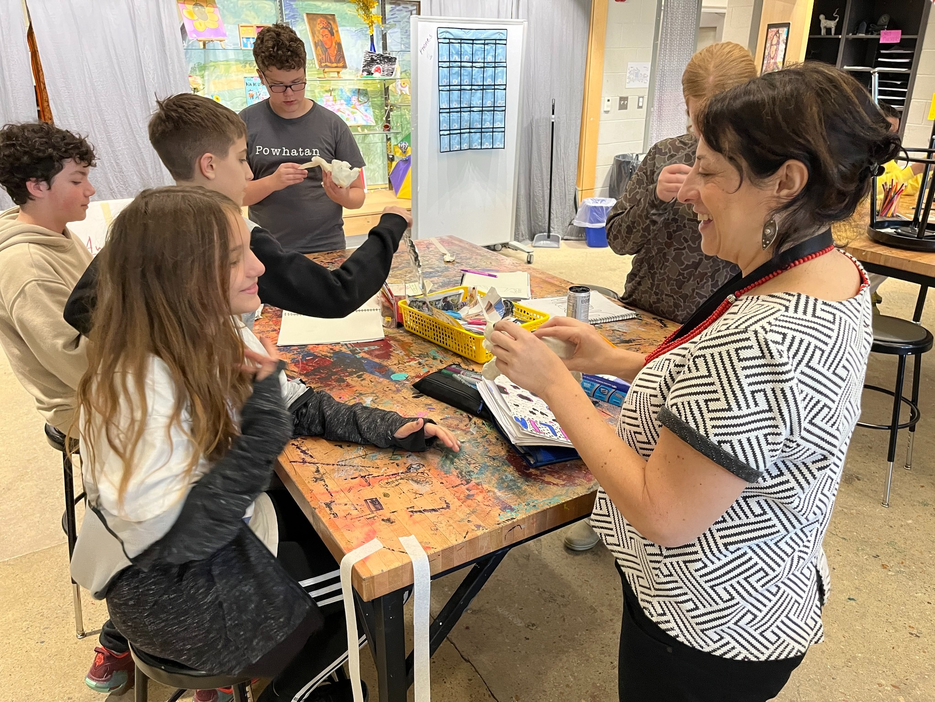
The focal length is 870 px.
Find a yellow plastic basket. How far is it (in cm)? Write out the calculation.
Position in the image: (461, 336)
Opposite edges: (403, 325), (541, 323)
Span in the image = sqrt((541 - 403)^2 + (325 - 323)^2) = 138 px
Real span ≈ 30.0 cm
Distance = focal length * real span / span in the image = 870 * 30.0 / 138 = 189.1 cm
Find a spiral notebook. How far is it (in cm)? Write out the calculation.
Position in the image: (332, 327)
Opposite edges: (280, 333), (382, 321)
Span in the image = sqrt((382 - 280)^2 + (333 - 321)^2) = 103 px
Real span ≈ 24.0 cm
Distance = focal length * real span / span in the image = 870 * 24.0 / 103 = 202.7 cm
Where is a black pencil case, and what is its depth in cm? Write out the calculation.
Position in the image: (453, 393)
Opposite edges: (420, 378), (492, 417)
Span in the image = sqrt((492 - 420)^2 + (417 - 378)^2) = 82 px
Real span ≈ 15.7 cm
Distance = focal length * real span / span in the image = 870 * 15.7 / 82 = 166.6 cm
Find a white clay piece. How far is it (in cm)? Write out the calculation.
Position in the image: (335, 170)
Opposite edges: (304, 163), (356, 178)
Span in the image = sqrt((356 - 304)^2 + (178 - 163)^2) = 54 px
Real span ≈ 14.8 cm
Distance = focal length * real span / span in the image = 870 * 14.8 / 54 = 238.4 cm
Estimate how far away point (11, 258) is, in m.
1.752
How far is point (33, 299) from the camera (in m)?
1.730
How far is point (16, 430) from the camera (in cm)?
285.2
